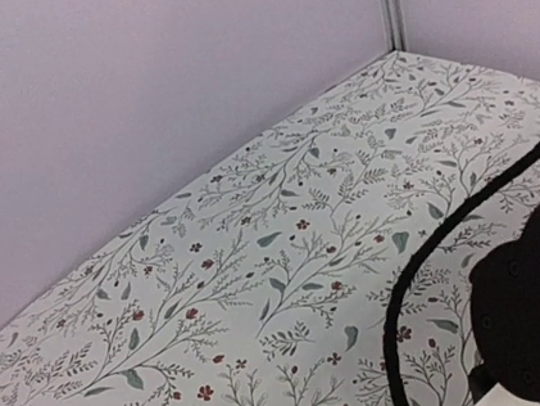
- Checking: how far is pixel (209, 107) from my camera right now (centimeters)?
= 68
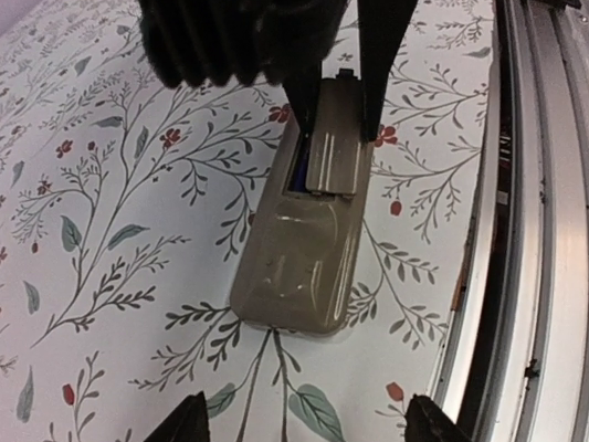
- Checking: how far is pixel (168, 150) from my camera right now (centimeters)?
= 23
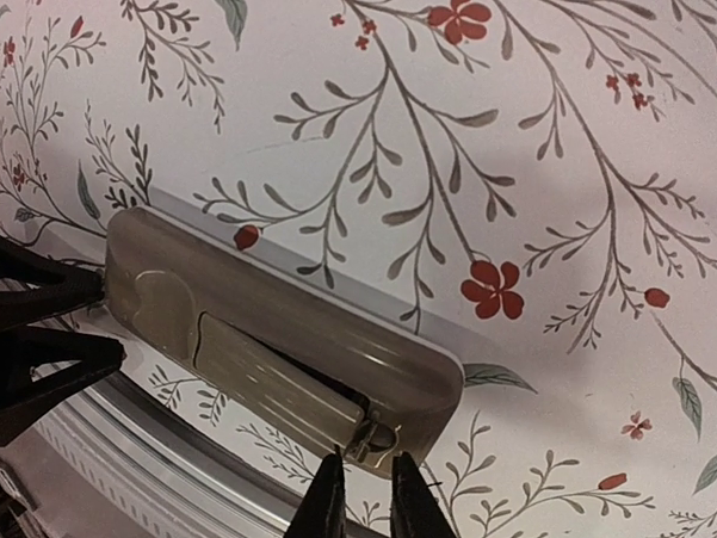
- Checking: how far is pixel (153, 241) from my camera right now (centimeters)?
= 12
